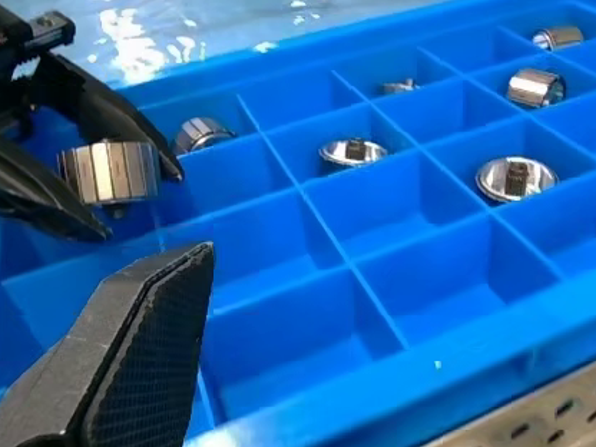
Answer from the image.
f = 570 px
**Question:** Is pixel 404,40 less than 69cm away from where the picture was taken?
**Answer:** Yes

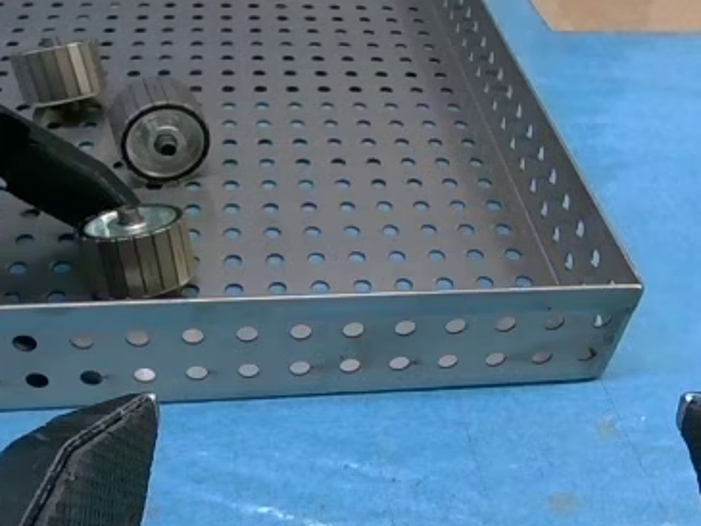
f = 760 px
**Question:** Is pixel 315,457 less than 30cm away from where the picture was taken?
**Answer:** Yes

